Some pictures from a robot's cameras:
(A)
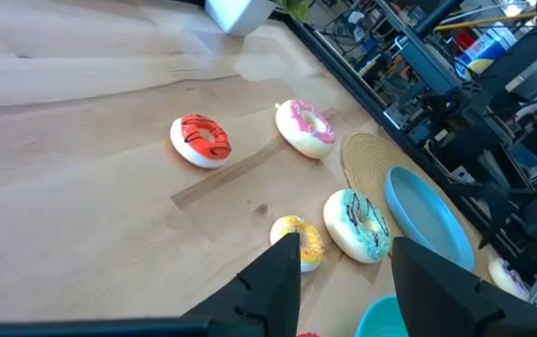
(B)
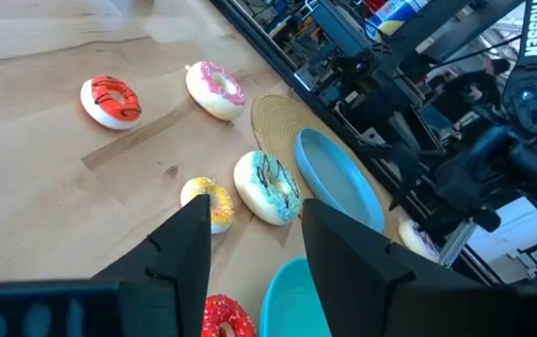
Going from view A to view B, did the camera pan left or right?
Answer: right
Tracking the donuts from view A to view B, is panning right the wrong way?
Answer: yes
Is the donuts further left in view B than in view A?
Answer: yes
